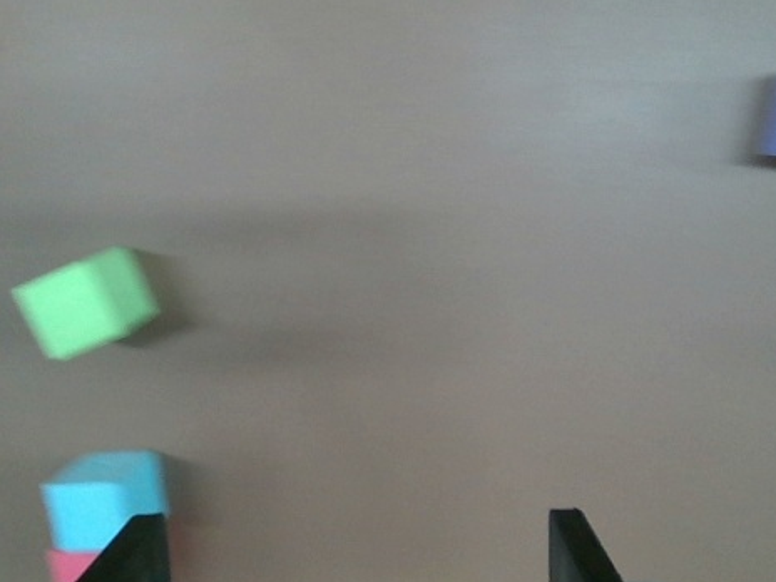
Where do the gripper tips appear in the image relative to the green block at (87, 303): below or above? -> In the image, the gripper tips are below the green block at (87, 303).
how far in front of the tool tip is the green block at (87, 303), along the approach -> That'd be 0.311 meters.
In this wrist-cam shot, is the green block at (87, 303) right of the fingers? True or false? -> False
